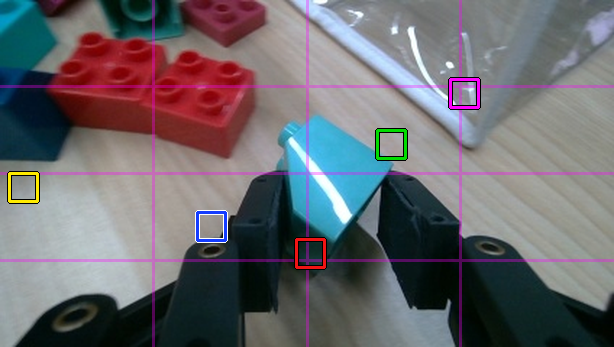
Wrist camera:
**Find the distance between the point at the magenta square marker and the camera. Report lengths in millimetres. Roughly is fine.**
approx. 159mm

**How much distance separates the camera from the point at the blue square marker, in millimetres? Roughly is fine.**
approx. 108mm

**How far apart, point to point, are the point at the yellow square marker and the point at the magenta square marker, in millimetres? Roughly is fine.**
approx. 190mm

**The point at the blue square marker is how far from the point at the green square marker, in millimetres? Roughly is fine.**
approx. 81mm

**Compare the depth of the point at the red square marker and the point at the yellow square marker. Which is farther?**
the point at the yellow square marker

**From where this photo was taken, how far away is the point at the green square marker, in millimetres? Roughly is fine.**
approx. 137mm

